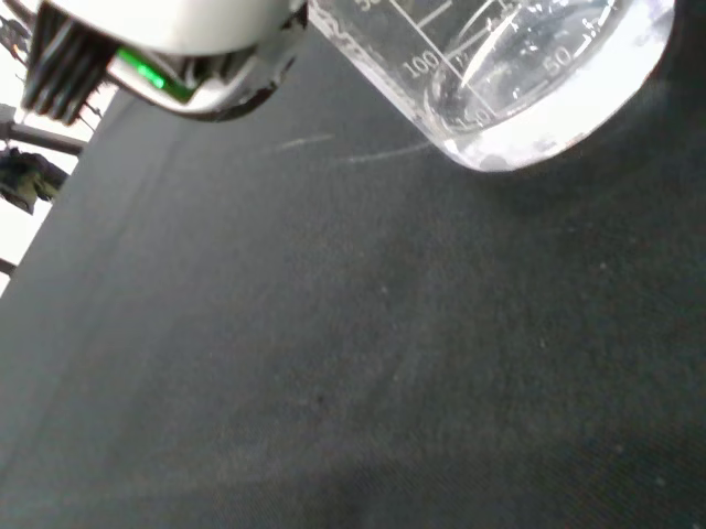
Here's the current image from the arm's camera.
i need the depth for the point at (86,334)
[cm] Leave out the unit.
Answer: 33.6
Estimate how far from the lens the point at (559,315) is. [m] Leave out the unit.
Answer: 0.129
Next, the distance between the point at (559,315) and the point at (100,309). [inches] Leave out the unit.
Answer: 10.6
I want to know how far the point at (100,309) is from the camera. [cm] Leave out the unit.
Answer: 34.1
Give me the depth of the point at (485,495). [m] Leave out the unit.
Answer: 0.120
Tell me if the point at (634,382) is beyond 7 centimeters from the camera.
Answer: Yes.
